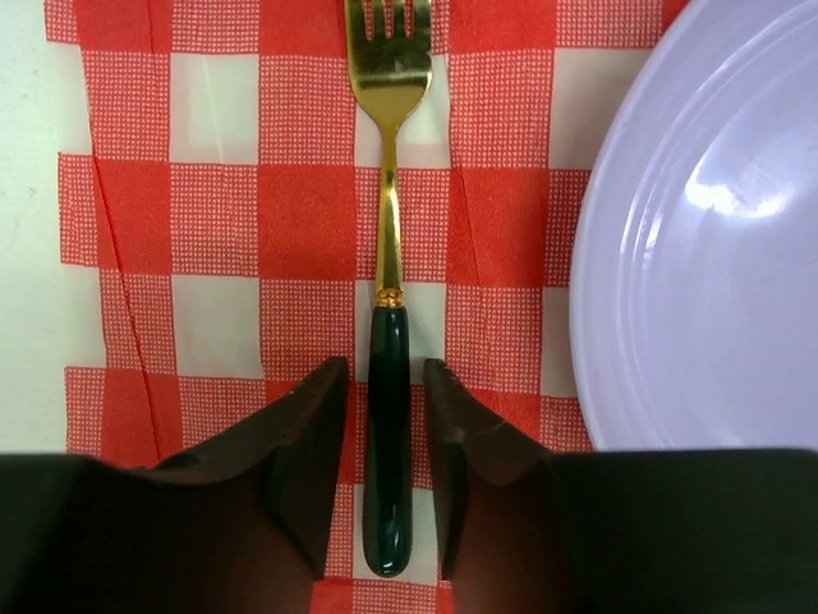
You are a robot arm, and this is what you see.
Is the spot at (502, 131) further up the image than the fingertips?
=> Yes
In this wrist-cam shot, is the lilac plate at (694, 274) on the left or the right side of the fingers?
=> Right
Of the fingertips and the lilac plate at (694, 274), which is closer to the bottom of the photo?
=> The fingertips
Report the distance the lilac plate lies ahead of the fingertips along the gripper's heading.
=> ~1.2cm
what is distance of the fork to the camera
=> ~13.7cm
